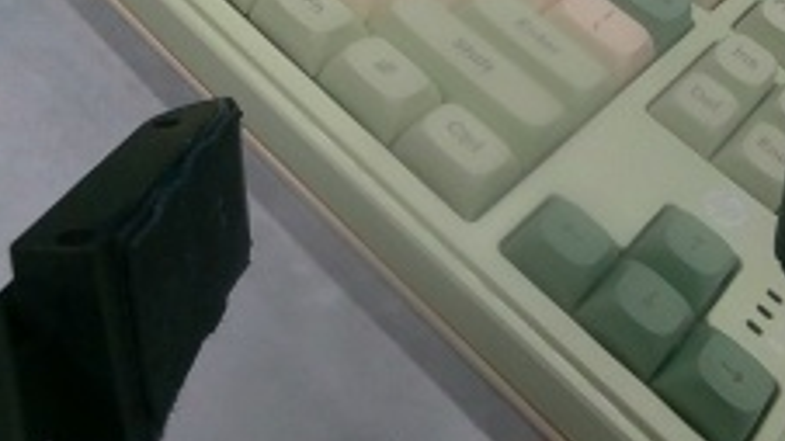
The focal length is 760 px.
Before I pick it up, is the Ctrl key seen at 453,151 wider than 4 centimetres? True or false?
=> false
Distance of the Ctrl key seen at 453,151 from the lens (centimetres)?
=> 15.4 centimetres
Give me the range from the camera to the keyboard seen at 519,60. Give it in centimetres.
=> 17.8 centimetres
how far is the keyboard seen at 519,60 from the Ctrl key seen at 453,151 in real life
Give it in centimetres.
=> 3.5 centimetres
